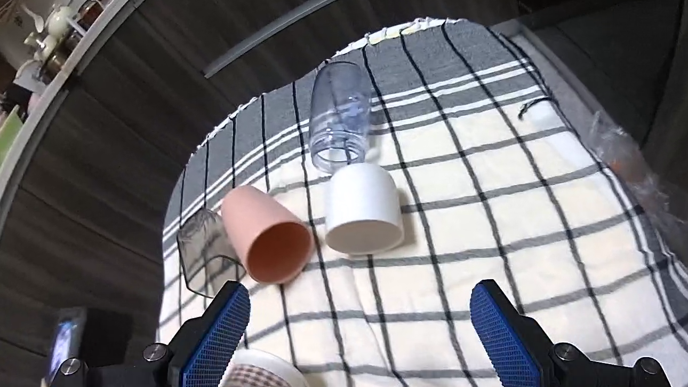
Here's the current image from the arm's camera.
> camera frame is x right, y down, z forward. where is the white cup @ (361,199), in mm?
(2, 2, 263)
